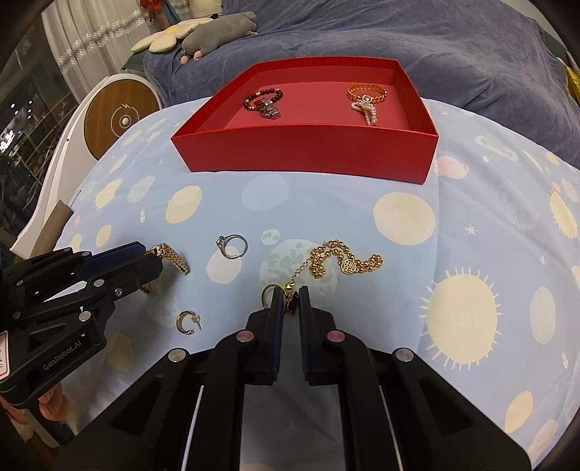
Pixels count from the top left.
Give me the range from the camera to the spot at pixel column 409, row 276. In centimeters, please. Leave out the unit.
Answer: 12.6
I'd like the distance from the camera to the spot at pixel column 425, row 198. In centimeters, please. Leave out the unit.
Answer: 15.4
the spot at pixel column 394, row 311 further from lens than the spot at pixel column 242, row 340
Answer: yep
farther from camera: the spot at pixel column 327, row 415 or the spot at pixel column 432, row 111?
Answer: spot at pixel column 432, row 111
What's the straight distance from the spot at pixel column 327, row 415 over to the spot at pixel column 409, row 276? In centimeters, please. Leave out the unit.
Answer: 9.8
